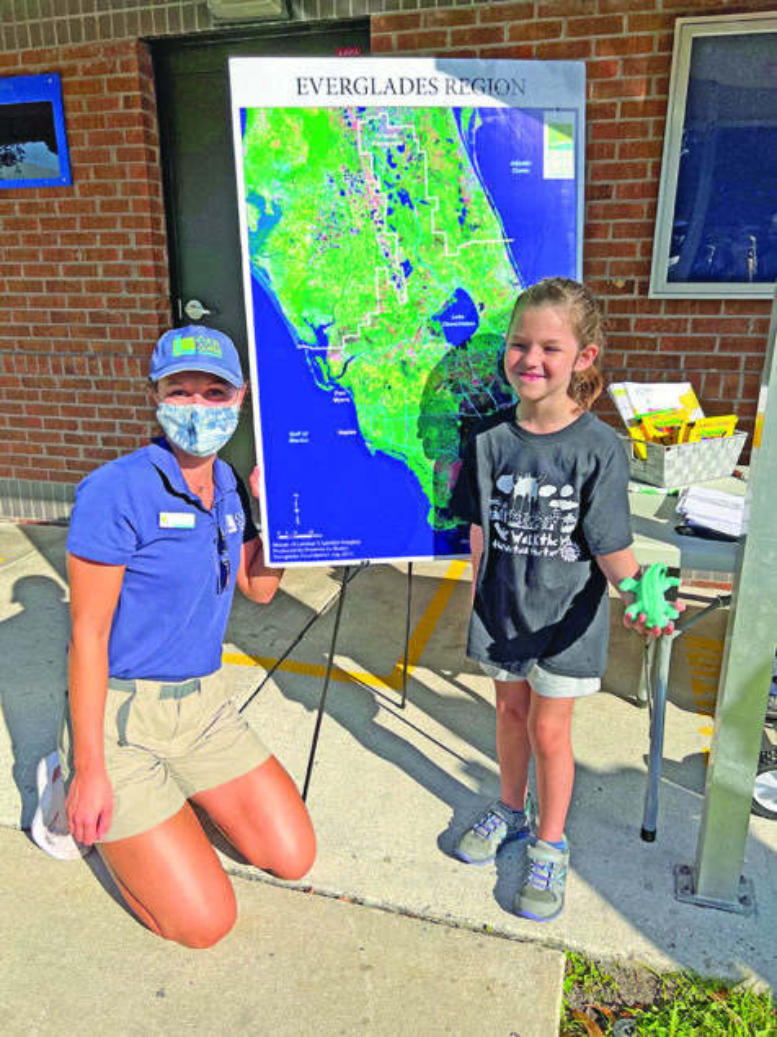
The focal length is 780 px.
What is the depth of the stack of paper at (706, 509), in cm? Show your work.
Edge pixels: (677, 503), (744, 518)
Real span ≈ 25.5 cm
Apparent span = √((744 − 677)² + (518 − 503)²) = 69 px
Depth = focal length × real span / apparent span = 780 × 25.5 / 69 = 288.3 cm
